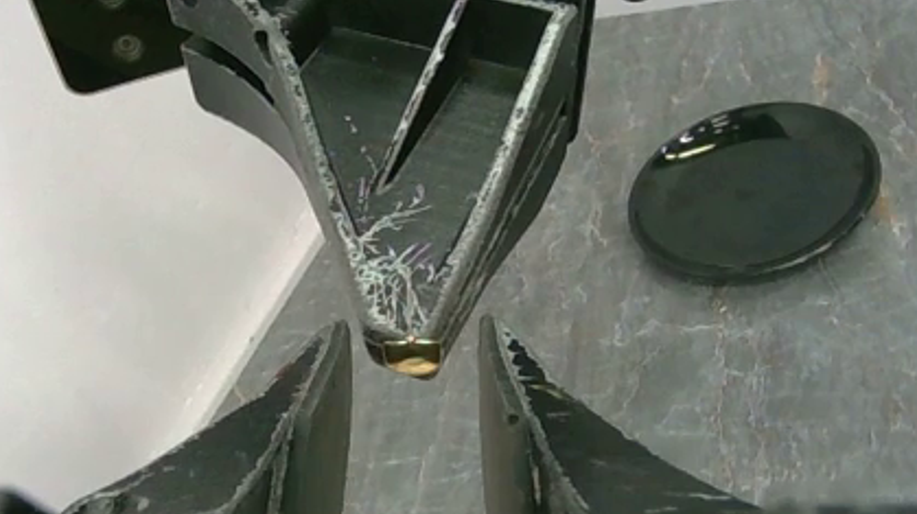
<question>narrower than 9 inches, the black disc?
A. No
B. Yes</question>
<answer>B. Yes</answer>
